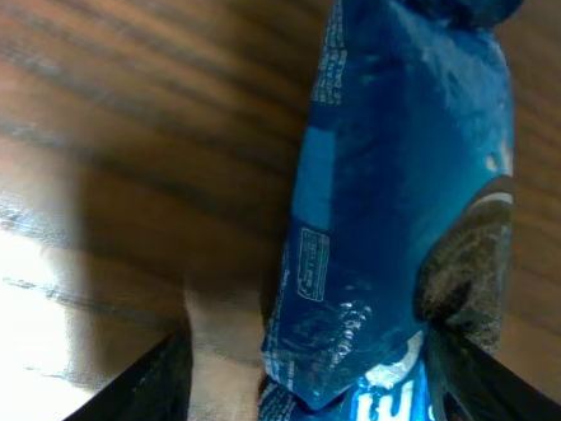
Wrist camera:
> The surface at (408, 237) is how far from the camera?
Approx. 8.0 cm.
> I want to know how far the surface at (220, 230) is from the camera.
Approx. 9.4 cm.
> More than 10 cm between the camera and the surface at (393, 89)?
No.
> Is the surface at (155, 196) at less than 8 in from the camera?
Yes.
